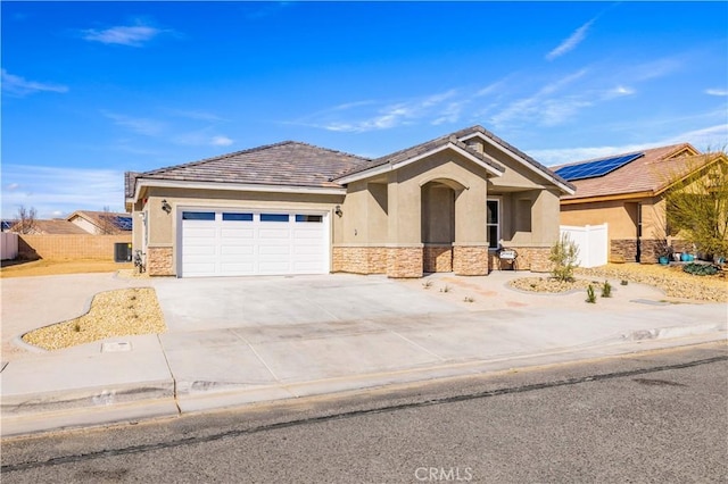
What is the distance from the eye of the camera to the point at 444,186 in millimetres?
20922

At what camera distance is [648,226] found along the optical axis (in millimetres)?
25438

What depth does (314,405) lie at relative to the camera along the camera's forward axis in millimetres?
6727

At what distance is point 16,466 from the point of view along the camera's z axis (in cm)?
488

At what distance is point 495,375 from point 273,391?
10.6ft

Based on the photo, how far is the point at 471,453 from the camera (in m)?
5.09

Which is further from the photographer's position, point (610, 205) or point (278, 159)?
point (610, 205)

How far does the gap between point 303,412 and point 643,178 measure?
25.1m

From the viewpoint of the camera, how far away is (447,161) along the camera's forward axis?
19141mm

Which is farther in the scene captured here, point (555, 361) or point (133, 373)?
point (555, 361)

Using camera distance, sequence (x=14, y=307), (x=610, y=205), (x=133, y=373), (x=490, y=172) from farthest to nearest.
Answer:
(x=610, y=205) → (x=490, y=172) → (x=14, y=307) → (x=133, y=373)

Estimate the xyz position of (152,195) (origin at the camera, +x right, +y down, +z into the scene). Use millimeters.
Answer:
(-7010, -1530, 18391)

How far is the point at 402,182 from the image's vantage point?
1831cm

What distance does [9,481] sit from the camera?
4598mm

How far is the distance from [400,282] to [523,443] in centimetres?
1244

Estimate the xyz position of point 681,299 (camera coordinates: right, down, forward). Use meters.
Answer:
(9.29, 1.68, 16.17)

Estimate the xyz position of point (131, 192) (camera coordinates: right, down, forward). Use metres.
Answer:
(-11.08, -2.36, 26.36)

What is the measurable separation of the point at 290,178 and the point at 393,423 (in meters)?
15.4

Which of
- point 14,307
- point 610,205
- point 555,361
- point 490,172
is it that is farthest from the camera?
point 610,205

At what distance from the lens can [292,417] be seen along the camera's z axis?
20.4ft

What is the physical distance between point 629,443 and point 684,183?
22348mm

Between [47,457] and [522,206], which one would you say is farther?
[522,206]

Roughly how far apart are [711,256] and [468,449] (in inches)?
957
